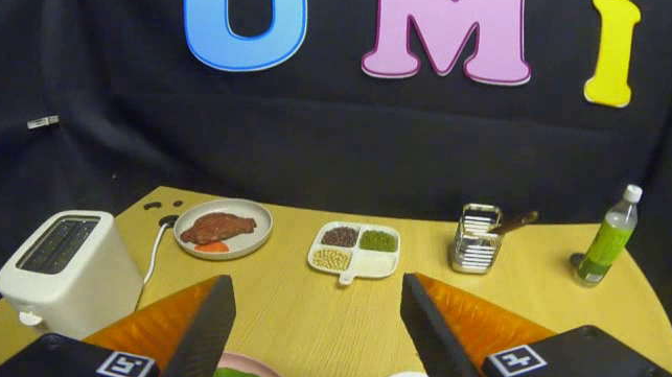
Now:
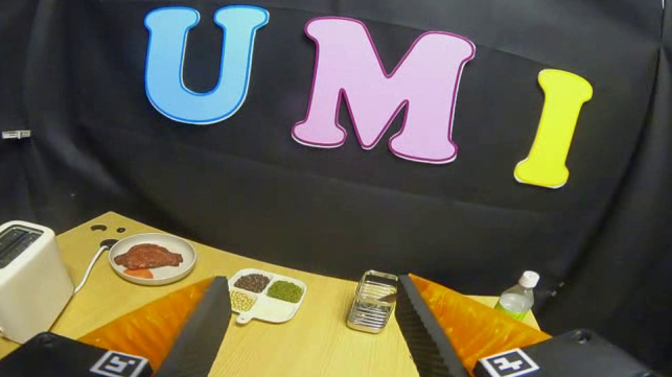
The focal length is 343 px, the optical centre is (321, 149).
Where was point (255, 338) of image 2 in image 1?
[362, 300]
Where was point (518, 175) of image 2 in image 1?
[588, 95]
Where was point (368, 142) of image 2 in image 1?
[443, 68]
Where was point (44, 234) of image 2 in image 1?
[101, 220]
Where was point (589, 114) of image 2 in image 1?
[641, 35]
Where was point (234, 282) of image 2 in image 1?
[320, 240]
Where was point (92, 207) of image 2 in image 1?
[139, 185]
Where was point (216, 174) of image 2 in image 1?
[283, 124]
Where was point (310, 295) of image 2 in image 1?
[405, 241]
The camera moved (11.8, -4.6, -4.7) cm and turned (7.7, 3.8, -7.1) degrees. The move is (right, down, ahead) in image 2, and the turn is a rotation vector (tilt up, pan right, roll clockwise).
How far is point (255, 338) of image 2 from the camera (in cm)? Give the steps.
In image 1: (362, 300)
Lens distortion: too large to triangulate
Depth ≈ 48.7 cm
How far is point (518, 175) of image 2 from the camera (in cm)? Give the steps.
In image 1: (588, 95)
Lens distortion: too large to triangulate
Depth ≈ 67.5 cm
